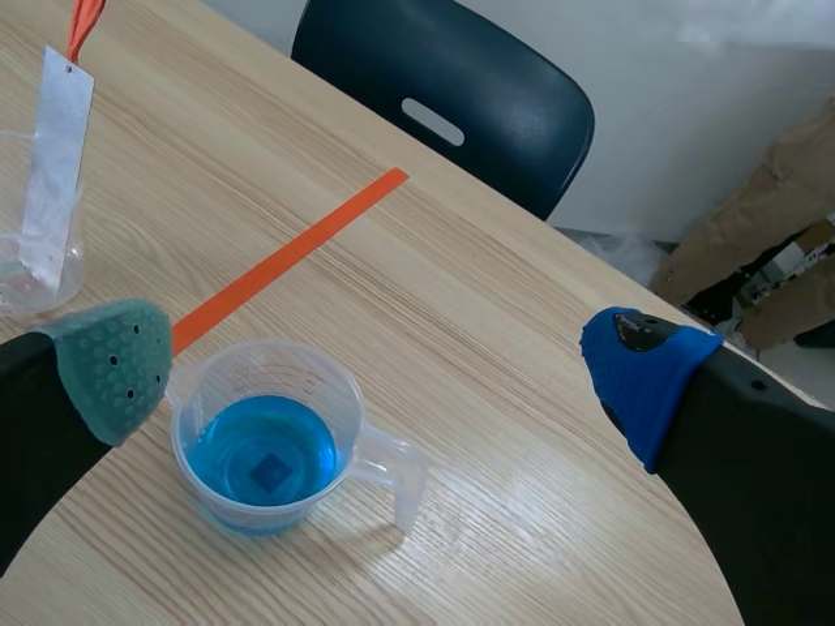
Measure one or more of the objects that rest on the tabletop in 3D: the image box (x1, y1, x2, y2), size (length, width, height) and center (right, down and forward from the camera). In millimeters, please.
clear plastic measuring cup: [166, 340, 427, 535]; [126, 91, 85]; [-67, 78, 290] mm

